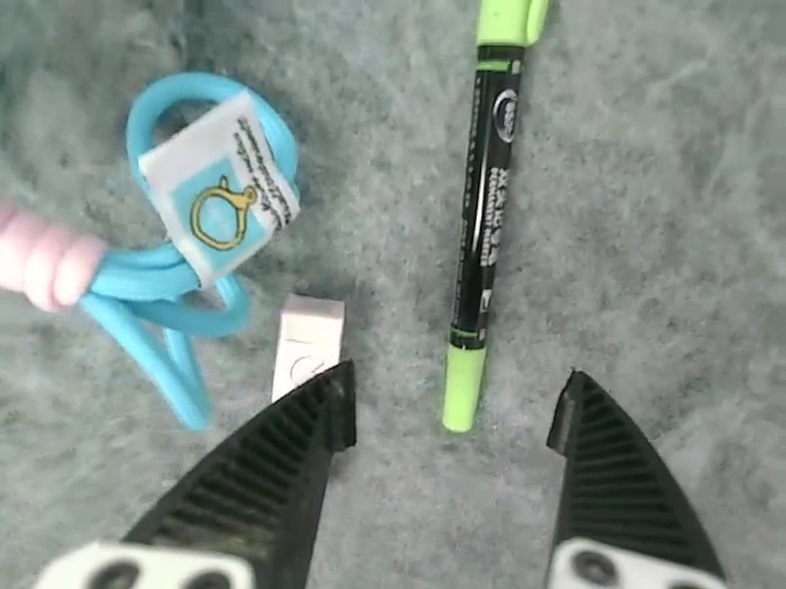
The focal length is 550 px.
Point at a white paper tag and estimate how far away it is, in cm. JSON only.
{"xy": [222, 195], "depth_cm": 10.9}
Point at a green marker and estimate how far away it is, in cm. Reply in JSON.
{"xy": [511, 23], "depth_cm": 12.4}
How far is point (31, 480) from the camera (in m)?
0.16
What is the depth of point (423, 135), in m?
0.14
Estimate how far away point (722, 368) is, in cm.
15.8
